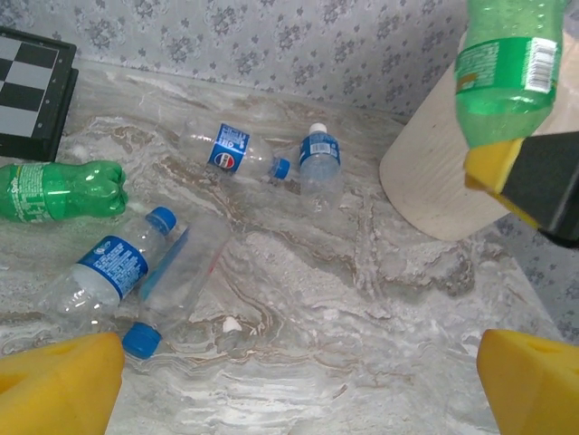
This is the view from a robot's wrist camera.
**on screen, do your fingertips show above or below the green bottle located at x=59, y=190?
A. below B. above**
A.

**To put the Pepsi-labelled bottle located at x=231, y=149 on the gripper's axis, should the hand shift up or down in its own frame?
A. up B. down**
B.

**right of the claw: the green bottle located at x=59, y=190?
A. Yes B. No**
B.

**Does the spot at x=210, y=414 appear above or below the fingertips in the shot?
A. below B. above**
A.

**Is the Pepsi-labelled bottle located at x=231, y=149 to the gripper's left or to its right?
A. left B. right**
A.

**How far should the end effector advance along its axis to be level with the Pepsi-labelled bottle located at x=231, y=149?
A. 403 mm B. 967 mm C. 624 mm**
A.

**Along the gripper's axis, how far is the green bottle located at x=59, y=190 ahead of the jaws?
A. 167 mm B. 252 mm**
B.

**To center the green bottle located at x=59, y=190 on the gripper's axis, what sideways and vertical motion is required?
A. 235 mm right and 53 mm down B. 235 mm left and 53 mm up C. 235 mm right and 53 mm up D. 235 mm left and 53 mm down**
D.

